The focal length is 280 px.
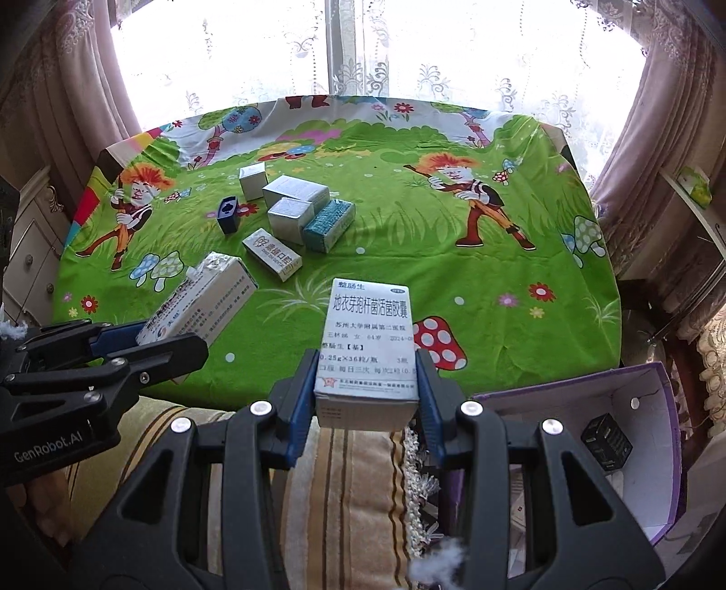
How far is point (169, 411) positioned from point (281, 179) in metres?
0.308

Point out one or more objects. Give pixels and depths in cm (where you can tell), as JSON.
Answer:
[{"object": "purple open box", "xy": [654, 386]}, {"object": "green cartoon tablecloth", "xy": [454, 282], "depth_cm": 28.3}, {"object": "striped cushion", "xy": [345, 499], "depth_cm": 12.2}, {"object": "black box", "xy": [606, 443]}]

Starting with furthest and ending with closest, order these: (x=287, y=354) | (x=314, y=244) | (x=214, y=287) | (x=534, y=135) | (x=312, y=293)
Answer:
(x=534, y=135), (x=314, y=244), (x=312, y=293), (x=287, y=354), (x=214, y=287)

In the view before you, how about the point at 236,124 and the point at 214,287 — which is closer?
the point at 214,287

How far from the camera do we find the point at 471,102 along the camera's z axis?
0.576 m

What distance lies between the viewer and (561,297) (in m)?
0.268

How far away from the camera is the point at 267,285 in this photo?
0.282 m

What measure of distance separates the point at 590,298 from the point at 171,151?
80.8 cm

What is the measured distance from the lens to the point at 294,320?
10.06 inches

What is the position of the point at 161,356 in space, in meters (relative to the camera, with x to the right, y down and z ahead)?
(-0.089, 0.032, 0.093)

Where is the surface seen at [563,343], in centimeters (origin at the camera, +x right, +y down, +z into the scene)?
(20.2, 6.4, 23.1)

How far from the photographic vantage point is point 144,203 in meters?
0.395

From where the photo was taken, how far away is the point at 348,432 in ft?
0.564

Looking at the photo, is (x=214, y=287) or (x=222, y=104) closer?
(x=214, y=287)

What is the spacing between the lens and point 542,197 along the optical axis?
0.357 meters

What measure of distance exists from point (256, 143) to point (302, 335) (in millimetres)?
491

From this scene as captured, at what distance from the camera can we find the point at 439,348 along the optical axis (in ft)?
0.780

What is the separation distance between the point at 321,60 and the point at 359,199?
49.9cm
